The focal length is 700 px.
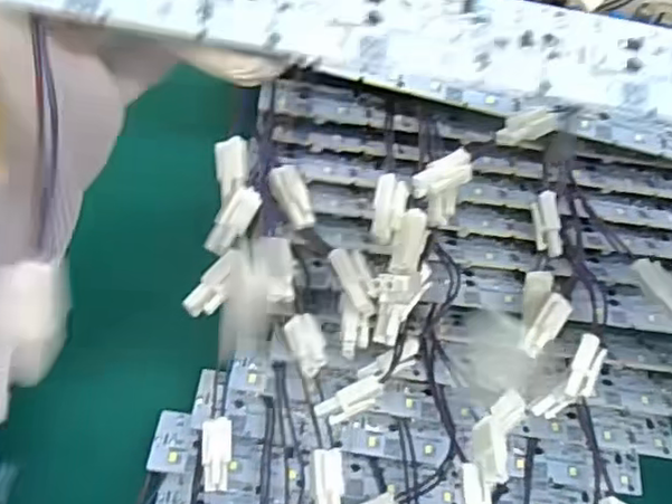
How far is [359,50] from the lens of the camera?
0.515ft

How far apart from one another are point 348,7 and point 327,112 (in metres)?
0.123

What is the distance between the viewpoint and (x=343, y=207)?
0.938 ft

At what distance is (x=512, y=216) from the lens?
0.297 m

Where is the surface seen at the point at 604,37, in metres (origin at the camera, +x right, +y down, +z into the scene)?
(0.066, -0.053, 0.164)

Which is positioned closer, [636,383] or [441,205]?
[441,205]

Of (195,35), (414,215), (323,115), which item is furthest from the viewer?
(323,115)

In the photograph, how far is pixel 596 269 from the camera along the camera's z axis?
29.8cm

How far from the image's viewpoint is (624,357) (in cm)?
29.8

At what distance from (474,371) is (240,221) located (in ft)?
0.388

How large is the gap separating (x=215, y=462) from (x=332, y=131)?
0.446 ft

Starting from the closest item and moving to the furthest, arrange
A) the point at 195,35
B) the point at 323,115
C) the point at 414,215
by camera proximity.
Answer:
the point at 195,35, the point at 414,215, the point at 323,115

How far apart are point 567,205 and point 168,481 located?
198 millimetres

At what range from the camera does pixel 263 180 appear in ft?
0.868

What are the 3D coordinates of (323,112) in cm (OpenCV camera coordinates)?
(-0.5, -5.7, 28.2)

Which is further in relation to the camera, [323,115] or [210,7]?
[323,115]

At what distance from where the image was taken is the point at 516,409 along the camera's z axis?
0.267 m

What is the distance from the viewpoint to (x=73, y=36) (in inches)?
7.41

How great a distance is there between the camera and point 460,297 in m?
0.288

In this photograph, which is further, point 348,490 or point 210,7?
point 348,490

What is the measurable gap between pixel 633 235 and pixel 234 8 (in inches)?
8.48

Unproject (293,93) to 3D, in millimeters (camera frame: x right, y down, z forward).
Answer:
(-17, -66, 286)

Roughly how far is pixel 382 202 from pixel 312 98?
0.066 meters
